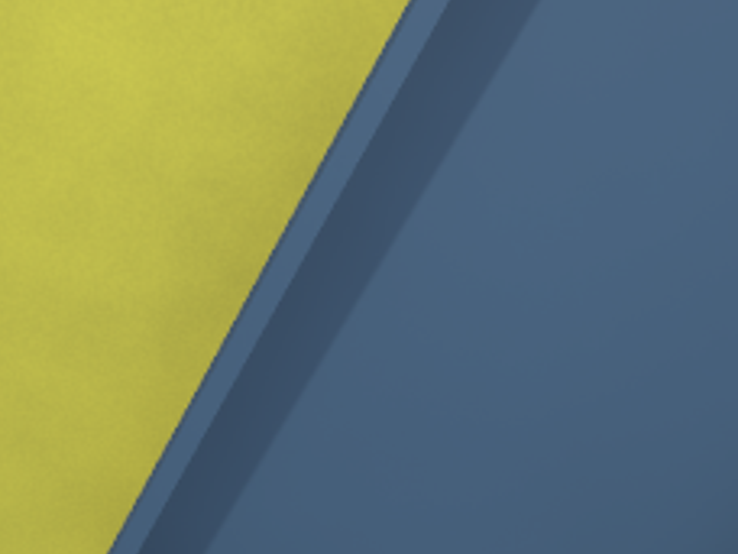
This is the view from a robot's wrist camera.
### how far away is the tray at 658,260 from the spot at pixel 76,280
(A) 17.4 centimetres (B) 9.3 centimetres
B

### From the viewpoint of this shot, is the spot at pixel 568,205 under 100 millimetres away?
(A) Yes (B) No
B

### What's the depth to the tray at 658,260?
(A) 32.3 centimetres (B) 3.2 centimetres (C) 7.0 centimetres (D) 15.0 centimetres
D

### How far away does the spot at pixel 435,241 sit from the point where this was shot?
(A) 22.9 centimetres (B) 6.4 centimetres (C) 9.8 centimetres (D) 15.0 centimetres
D

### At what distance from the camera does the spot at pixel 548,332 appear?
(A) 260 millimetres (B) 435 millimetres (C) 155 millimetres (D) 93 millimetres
C

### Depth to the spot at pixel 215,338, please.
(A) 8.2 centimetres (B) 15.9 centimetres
B

